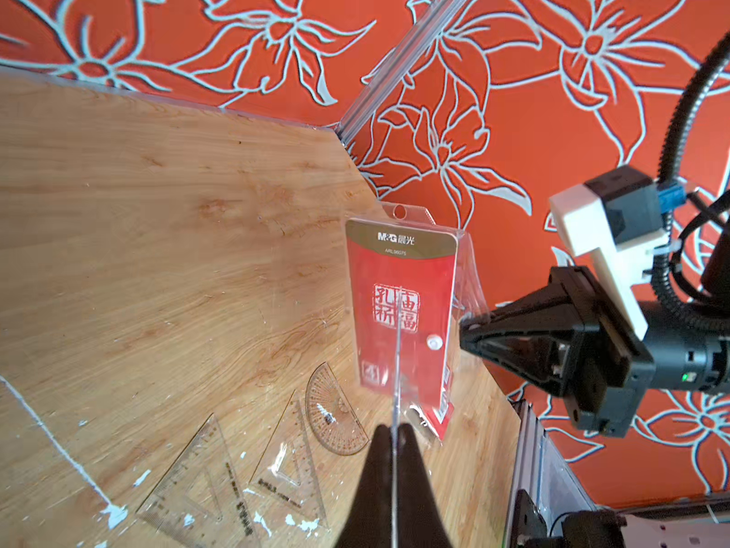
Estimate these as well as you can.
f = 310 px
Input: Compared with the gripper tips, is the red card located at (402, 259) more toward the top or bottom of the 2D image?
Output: top
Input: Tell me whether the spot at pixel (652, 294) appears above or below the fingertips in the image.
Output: above
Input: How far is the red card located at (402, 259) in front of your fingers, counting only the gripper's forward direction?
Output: 11.8cm
